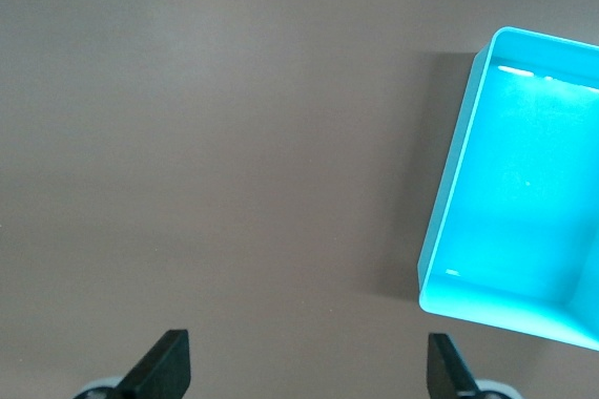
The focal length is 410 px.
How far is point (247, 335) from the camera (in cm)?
60.3
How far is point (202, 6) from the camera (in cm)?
51.7
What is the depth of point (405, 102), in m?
0.53
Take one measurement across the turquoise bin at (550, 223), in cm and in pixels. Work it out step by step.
True size ≈ 32.3 cm
Edge pixels: (524, 332), (589, 45)
Apparent size = √((589 − 524)² + (332 − 45)²) = 294 px
